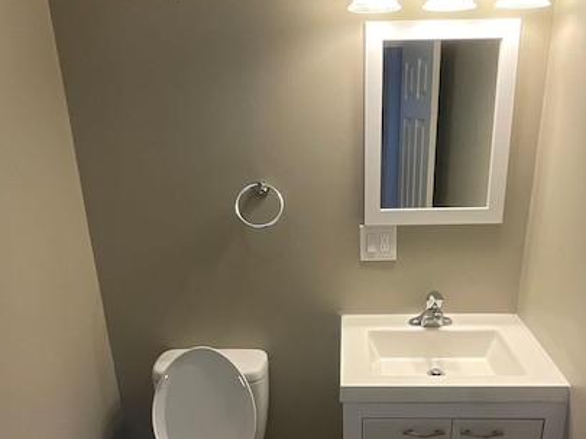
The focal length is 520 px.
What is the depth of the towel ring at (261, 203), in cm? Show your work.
Endpoints: (233, 205), (285, 205)
Real span ≈ 16.7 cm
Span in pixels = 285 − 233 = 52 px
Depth = focal length × real span / span in pixels = 520 × 16.7 / 52 = 167.0 cm
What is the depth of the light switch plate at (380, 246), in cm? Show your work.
Endpoints: (378, 226), (378, 263)
Real span ≈ 12.1 cm
Span in pixels = 263 − 226 = 37 px
Depth = focal length × real span / span in pixels = 520 × 12.1 / 37 = 170.1 cm
